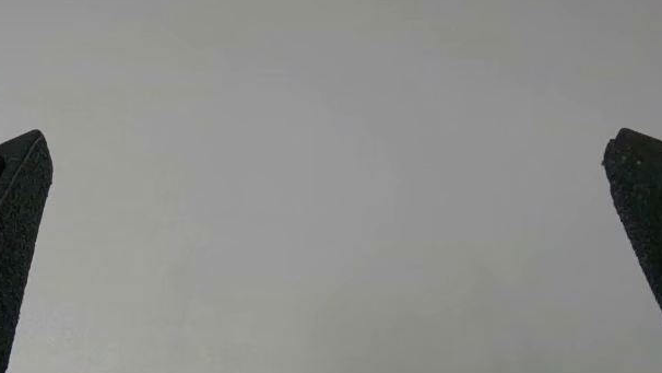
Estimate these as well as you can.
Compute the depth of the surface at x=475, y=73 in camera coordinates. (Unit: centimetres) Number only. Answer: 36.3
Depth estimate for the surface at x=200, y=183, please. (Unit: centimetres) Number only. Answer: 29.4
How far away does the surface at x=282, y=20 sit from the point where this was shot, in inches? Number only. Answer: 15.1
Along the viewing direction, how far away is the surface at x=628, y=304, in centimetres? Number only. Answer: 27.1
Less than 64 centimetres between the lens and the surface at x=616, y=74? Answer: Yes.
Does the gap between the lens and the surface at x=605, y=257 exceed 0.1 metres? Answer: Yes.
